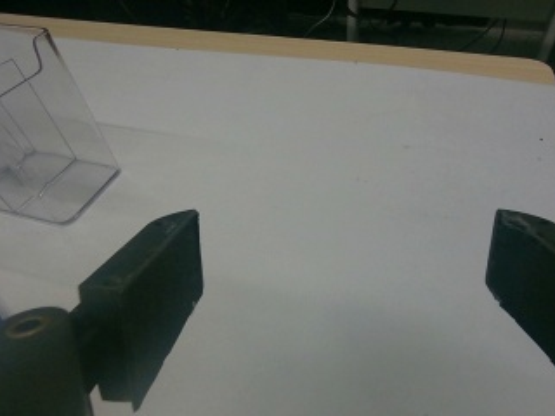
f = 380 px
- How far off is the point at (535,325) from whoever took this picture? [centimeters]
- 7.8 cm
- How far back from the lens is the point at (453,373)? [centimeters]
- 16.3 cm
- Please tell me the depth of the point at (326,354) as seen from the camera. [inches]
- 6.9 in
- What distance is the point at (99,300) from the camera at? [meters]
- 0.066 m
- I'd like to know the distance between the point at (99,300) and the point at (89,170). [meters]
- 0.219 m
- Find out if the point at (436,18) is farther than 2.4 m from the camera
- no
